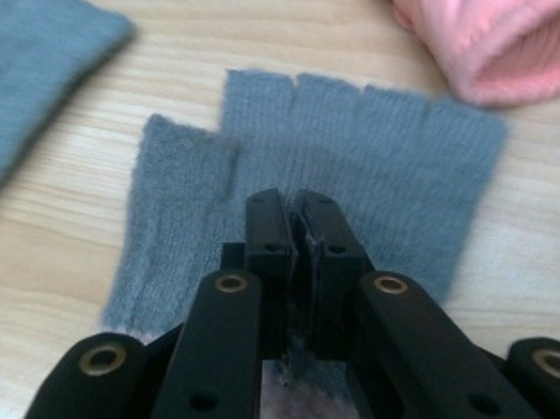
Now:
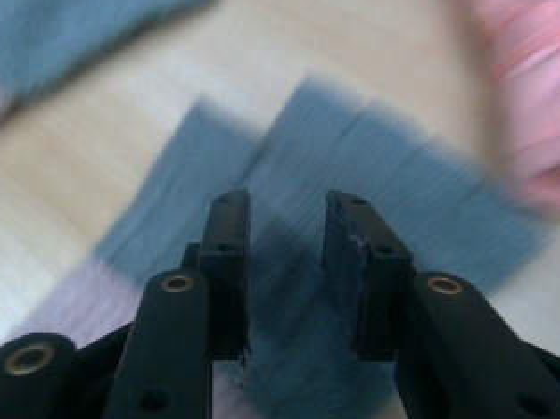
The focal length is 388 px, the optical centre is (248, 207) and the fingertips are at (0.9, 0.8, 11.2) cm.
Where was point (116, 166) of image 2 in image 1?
[102, 228]
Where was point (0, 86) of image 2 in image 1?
out of view
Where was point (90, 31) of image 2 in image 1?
[23, 107]
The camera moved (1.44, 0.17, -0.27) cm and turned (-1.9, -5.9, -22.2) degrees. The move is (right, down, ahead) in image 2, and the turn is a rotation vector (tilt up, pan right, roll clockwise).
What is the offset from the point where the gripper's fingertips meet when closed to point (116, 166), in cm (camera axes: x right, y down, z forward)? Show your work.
In image 1: (102, 228)
Lens distortion: small
Without the rotation = (102, 228) rotated by (1.9, 5.9, 22.2) degrees = (150, 168)
Shift in x = 150 − 116 = 34 px
Pixels from centre = 150 − 248 = -98 px
Depth = (focal length × move right − pixels from centre × move ahead) / shift = (388 × 1.44 − (-98) × (-0.27)) / 34 = (558.72 − 26.46) / 34 = 532.26 / 34 = 15.7 cm
Right of the camera = (x − centre x) × depth / focal length = (116 − 248) × 15.7 / 388 = -5.3 cm
Down from the camera = (y − centre y) × depth / focal length = (166 − 207) × 15.7 / 388 = -1.7 cm
From the fingertips = (right, down, depth) − fingertips = (-5.3, -1.7, 15.7) − (0.9, 0.8, 11.2) = (-6.2, -2.5, 4.5) cm
If I closed now, would that point be between the fingertips? no
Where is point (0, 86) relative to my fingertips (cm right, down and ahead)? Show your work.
In image 1: out of view, so can't triangulate
Depth ≈ 15.5 cm
Right of the camera = (x − centre x) × depth / focal length = (0 − 248) × 15.5 / 388 = -9.9 cm
Down from the camera = (y − centre y) × depth / focal length = (86 − 207) × 15.5 / 388 = -4.8 cm
From the fingertips = (right, down, depth) − fingertips = (-9.9, -4.8, 15.5) − (0.9, 0.8, 11.2) = (-10.8, -5.6, 4.3) cm
If I closed now, would that point be between the fingertips? no
